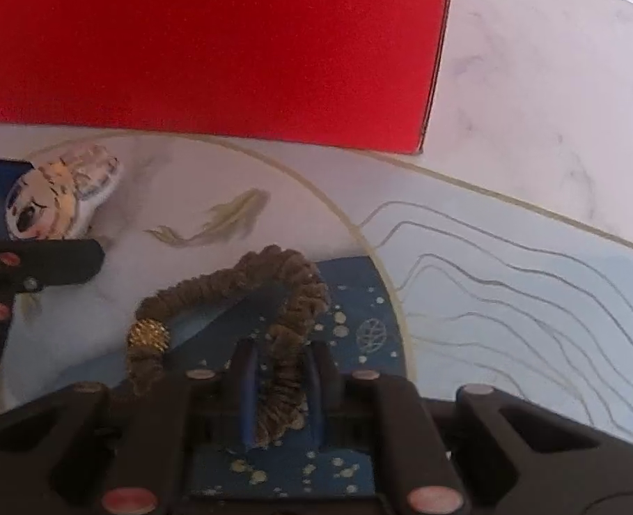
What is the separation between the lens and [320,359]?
116mm

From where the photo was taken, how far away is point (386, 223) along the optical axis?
215mm

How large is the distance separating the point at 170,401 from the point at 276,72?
6.14 inches

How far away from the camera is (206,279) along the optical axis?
0.605 feet

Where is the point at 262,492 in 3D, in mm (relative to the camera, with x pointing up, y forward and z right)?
(-75, 153, -16)

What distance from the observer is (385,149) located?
234mm

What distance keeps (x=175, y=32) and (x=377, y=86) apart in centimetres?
8.5

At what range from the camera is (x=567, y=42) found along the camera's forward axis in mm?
303

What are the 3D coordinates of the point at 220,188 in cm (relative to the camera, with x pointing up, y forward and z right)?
(3.0, 22.3, -4.2)

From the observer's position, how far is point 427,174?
23.0 cm

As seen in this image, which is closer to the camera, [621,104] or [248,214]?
[248,214]

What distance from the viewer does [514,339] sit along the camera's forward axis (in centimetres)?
18.5

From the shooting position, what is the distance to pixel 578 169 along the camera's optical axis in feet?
0.770

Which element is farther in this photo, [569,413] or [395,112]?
[395,112]

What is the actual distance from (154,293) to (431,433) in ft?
0.467

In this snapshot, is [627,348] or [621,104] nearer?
[627,348]

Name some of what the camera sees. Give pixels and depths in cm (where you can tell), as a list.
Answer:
- red box (170, 34): 19.0 cm
- hair tie (225, 306)

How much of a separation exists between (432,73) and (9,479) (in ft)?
0.632
